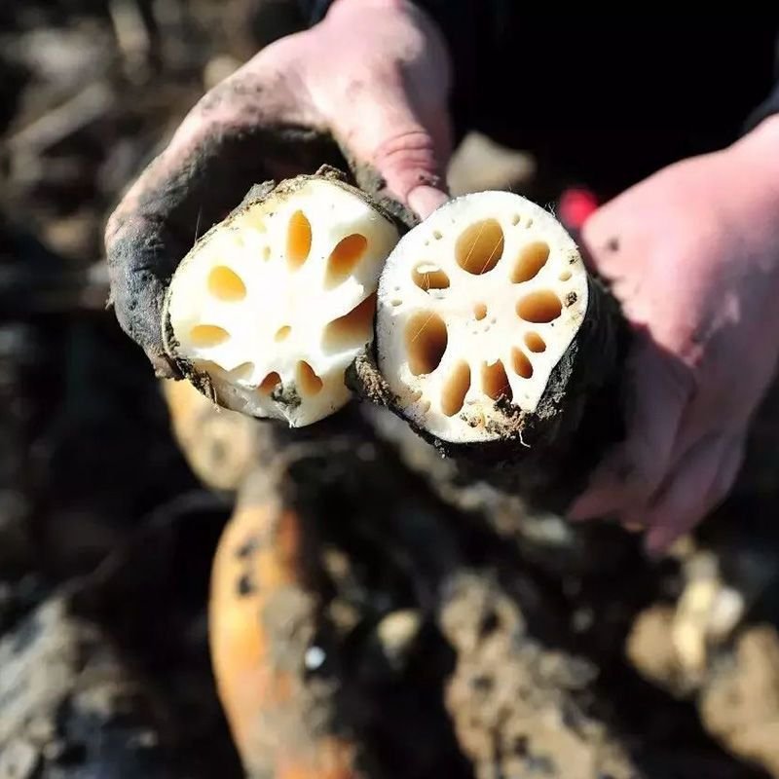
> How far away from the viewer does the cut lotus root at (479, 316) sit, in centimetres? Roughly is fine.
The camera sees the cut lotus root at (479, 316) at a depth of 38 cm.
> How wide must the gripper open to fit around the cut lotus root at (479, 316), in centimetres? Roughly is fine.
Measured across, the cut lotus root at (479, 316) comes to 7 cm.
